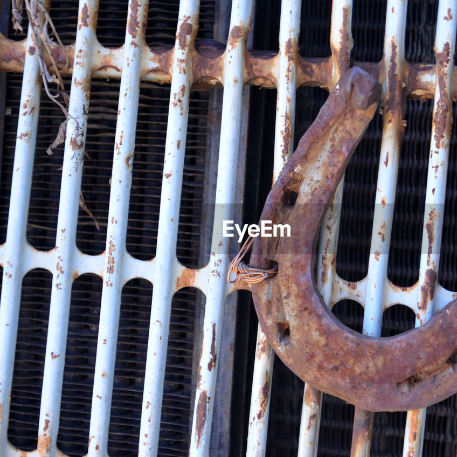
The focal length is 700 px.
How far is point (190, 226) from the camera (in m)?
0.39
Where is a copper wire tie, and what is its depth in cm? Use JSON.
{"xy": [247, 269], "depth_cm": 33.1}
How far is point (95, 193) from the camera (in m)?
0.39
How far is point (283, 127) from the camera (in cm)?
33.7
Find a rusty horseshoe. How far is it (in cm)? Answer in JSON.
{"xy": [429, 343], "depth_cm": 31.8}
